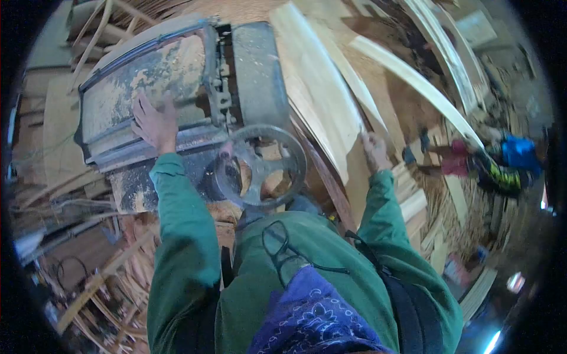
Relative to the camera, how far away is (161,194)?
0.322m

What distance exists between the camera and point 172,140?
347 mm

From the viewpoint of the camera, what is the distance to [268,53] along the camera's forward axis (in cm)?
39.4

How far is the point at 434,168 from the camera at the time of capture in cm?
140.9

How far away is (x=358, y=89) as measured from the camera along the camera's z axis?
1.208 m

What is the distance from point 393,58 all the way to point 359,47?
23.0cm

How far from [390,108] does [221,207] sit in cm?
158.5

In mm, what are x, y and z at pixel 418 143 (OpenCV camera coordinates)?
(1364, -260, 1403)

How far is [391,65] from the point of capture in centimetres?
81.8

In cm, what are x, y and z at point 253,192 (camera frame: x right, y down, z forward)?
(-6.9, 5.8, 45.9)

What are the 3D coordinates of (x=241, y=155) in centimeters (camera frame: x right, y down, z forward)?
(-9.1, -3.4, 41.4)

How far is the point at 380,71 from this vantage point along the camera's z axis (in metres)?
1.195

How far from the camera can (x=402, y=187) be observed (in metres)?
1.092

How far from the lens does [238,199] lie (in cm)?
44.5

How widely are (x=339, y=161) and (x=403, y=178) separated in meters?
0.897
